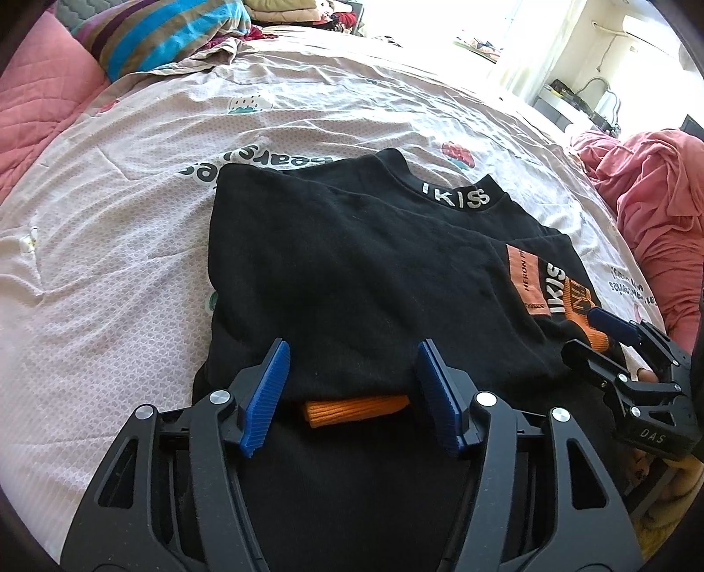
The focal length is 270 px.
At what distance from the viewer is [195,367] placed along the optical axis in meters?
0.11

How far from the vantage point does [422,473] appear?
10.0cm

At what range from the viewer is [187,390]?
10.7 cm

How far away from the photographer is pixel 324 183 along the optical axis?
19.4cm

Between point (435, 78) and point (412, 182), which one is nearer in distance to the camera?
point (412, 182)

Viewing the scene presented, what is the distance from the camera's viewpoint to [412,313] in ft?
0.45

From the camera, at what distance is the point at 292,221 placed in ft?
0.50

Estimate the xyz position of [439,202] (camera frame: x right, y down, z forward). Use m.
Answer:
(0.080, -0.072, 0.232)

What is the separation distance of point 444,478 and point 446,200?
0.23m

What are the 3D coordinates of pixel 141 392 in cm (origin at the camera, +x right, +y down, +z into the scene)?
(-10.4, 5.5, 9.6)

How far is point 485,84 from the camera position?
108.9cm

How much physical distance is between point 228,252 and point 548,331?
23.2 centimetres

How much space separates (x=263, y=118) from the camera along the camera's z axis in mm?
251

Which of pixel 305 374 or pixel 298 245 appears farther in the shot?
pixel 298 245

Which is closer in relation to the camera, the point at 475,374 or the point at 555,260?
the point at 475,374

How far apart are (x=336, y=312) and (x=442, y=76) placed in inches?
42.15

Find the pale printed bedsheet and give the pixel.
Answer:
[110,273]

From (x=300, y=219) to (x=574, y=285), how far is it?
262 millimetres
